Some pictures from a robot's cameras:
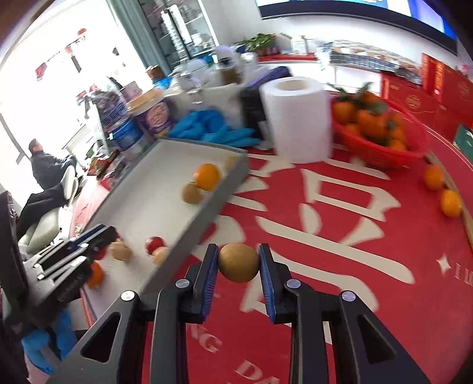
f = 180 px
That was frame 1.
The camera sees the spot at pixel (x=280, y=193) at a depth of 8.4 inches.
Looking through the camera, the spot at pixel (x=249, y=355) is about 4.7 inches away.
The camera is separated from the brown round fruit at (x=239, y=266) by 4.0 inches.
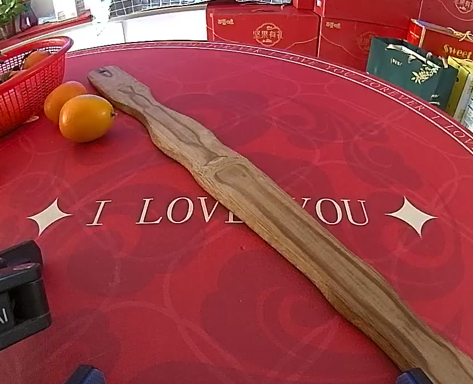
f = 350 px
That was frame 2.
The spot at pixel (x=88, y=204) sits 6.9 inches from the camera.
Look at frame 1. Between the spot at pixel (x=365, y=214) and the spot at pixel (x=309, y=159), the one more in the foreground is the spot at pixel (x=365, y=214).
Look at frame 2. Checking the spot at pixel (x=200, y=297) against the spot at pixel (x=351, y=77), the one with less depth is the spot at pixel (x=200, y=297).
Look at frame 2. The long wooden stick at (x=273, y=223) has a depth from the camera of 5.9 inches.
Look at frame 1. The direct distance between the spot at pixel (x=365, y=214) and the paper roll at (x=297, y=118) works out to 5.1 inches.
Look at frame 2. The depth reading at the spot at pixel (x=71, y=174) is 7.8 inches.
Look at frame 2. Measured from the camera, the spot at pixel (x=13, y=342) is 2.9 inches away.
